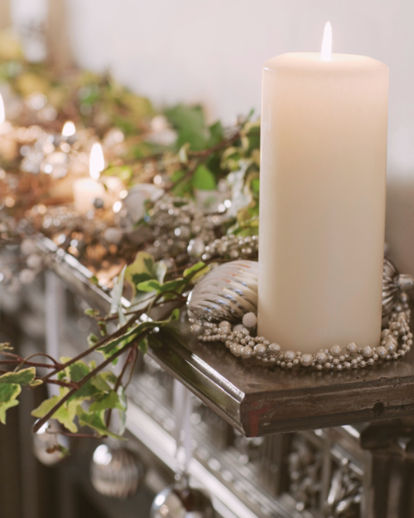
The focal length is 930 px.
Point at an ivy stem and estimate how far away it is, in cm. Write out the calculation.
Location: (87, 379)
Opposite edges: (33, 427), (150, 329)
Size in the image = √((150 - 33)² + (427 - 329)²) = 153 px
Actual size ≈ 8.3 cm
Depth = focal length · actual size / size in the image = 930 · 8.3 / 153 = 50.5 cm
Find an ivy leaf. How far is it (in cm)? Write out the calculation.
Location: (125, 338)
Opposite edges: (101, 352), (151, 321)
Size in the image = √((151 - 101)² + (352 - 321)²) = 59 px
Actual size ≈ 3.3 cm
Depth = focal length · actual size / size in the image = 930 · 3.3 / 59 = 52.0 cm
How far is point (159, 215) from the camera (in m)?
0.643
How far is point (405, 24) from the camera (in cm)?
60.2
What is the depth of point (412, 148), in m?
0.616
